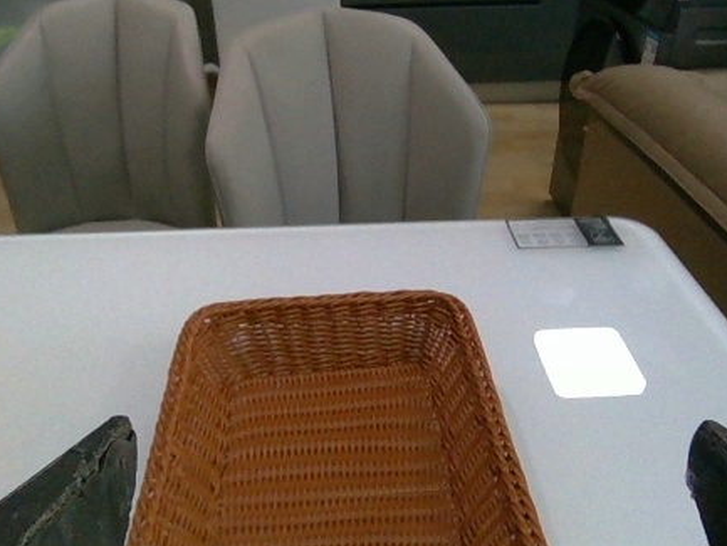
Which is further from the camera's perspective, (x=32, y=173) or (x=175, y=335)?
(x=32, y=173)

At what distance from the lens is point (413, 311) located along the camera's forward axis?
586 millimetres

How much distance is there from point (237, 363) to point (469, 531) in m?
0.247

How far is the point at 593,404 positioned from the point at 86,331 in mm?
492

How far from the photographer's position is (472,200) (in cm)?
110.4

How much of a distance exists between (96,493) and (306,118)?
42.48 inches

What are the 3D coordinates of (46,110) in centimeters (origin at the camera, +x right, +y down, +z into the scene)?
(-63.8, -32.8, 133.8)

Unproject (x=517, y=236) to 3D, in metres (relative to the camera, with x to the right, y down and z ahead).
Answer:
(0.192, -0.046, 0.836)

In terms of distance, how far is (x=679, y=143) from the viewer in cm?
127.7

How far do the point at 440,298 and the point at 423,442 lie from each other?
12.7 cm

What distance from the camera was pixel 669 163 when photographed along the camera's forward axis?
4.229 feet

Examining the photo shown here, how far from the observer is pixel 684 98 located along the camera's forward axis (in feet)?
4.409

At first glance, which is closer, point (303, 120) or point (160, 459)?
point (160, 459)

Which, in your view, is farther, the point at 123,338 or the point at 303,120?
the point at 303,120

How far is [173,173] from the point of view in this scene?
1.350m

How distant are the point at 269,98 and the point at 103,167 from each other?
1.652ft

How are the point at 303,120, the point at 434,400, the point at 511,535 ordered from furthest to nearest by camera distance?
1. the point at 303,120
2. the point at 434,400
3. the point at 511,535

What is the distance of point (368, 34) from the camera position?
1.089 metres

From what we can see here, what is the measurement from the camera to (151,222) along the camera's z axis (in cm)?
143.0

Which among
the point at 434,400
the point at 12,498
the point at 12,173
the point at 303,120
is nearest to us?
the point at 12,498

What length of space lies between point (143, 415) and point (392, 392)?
0.213 m

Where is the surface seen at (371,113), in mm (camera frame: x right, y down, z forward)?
(14, -265, 1119)

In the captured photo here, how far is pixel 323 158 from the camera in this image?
3.787 ft
